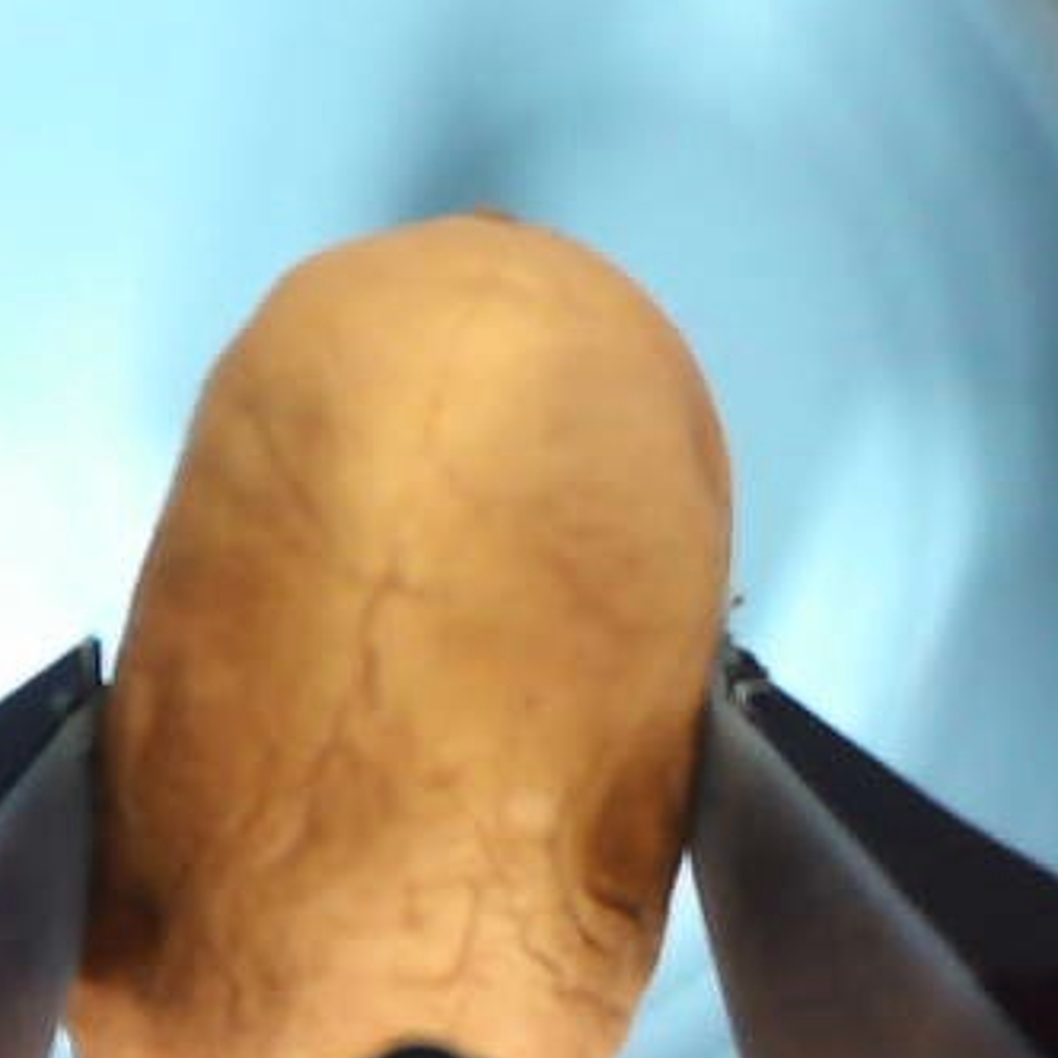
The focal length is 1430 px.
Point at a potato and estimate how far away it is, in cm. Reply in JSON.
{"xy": [396, 753], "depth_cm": 10.2}
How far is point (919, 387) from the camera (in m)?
0.169
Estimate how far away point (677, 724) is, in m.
0.113
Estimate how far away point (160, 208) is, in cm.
17.1
